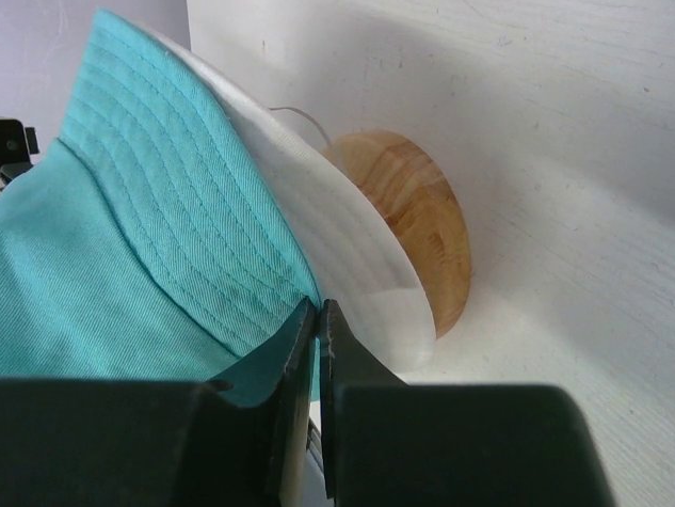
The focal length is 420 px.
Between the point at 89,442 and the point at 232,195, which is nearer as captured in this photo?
the point at 89,442

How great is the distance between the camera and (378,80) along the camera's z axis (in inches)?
10.38

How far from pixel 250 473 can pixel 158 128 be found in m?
0.15

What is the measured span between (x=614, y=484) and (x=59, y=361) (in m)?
0.26

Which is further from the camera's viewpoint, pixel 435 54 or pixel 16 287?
pixel 435 54

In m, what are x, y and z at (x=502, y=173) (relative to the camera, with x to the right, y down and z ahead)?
(0.082, -0.040, 0.206)

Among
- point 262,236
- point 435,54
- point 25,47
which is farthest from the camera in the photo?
point 25,47

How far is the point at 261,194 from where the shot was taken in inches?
6.00

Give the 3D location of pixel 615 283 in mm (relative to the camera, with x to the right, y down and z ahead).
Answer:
(117, 13, 174)

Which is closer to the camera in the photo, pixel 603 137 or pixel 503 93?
pixel 603 137

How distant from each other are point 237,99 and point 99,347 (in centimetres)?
11.2

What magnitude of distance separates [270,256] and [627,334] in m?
0.15

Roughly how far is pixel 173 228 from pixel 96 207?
0.129 ft

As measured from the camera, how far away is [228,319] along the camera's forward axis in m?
0.17

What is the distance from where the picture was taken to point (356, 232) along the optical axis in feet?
0.54

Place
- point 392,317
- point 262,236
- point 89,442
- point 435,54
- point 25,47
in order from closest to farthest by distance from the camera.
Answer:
1. point 89,442
2. point 262,236
3. point 392,317
4. point 435,54
5. point 25,47

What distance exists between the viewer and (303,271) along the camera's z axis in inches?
5.99

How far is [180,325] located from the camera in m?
0.17

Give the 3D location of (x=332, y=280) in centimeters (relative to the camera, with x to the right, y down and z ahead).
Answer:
(-0.2, 1.0, 16.4)

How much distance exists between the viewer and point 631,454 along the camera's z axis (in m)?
0.19

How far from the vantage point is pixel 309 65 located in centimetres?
32.4

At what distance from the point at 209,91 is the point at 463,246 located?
0.15m

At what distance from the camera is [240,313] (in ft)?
0.54
